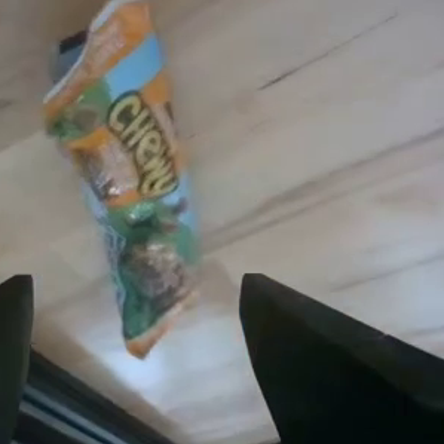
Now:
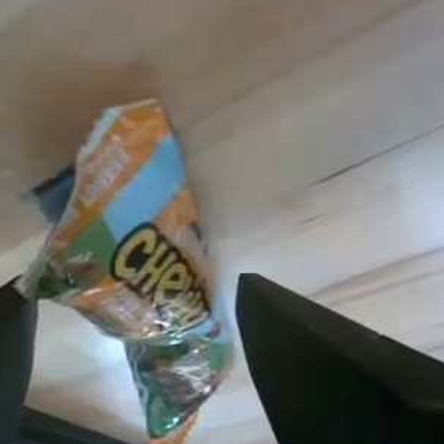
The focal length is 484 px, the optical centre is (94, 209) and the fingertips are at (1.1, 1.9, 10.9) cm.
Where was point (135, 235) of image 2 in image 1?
[125, 98]
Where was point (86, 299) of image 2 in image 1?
[87, 142]
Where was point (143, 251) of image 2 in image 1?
[130, 112]
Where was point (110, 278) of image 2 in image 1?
[106, 128]
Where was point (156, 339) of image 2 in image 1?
[134, 209]
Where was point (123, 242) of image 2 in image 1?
[117, 102]
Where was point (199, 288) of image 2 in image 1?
[170, 159]
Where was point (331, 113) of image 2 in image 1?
[272, 23]
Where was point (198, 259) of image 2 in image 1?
[170, 136]
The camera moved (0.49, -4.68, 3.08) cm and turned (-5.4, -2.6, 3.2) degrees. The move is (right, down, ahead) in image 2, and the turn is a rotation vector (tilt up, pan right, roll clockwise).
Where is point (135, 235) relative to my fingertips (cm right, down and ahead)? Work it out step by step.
Match in image 1: (125, 98)
Lens distortion: small
Corrected for the turn = (125, 98) rotated by (5.4, 2.6, -3.2) degrees = (141, 46)
Shift in y = 46 - 235 = -189 px
Pixels from centre = 46 - 209 = -163 px
Depth = (focal length × move down - pixels from centre × move ahead) / shift = (484 × (-4.68) - (-163) × 3.08) / (-189) = (-2265.12 - (-502.04)) / (-189) = -1763.08 / (-189) = 9.3 cm
Right of the camera = (x - centre x) × depth / focal length = (135 - 94) × 9.3 / 484 = 0.8 cm
Down from the camera = (y - centre y) × depth / focal length = (235 - 209) × 9.3 / 484 = 0.5 cm
Offset = (right, down, depth) - fingertips = (0.8, 0.5, 9.3) - (1.1, 1.9, 10.9) = (-0.3, -1.4, -1.6) cm
Between the fingers? no
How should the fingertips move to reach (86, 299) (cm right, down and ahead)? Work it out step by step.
Match in image 1: (87, 142)
Lens distortion: small
Corrected for the turn = (87, 142) rotated by (5.4, 2.6, -3.2) degrees = (104, 95)
Shift in y = 95 - 299 = -204 px
Pixels from centre = 95 - 209 = -114 px
Depth = (focal length × move down - pixels from centre × move ahead) / shift = (484 × (-4.68) - (-114) × 3.08) / (-204) = (-2265.12 - (-351.12)) / (-204) = -1914 / (-204) = 9.4 cm
Right of the camera = (x - centre x) × depth / focal length = (86 - 94) × 9.4 / 484 = -0.2 cm
Down from the camera = (y - centre y) × depth / focal length = (299 - 209) × 9.4 / 484 = 1.7 cm
Offset = (right, down, depth) - fingertips = (-0.2, 1.7, 9.4) - (1.1, 1.9, 10.9) = (-1.3, -0.2, -1.5) cm
Between the fingers? yes
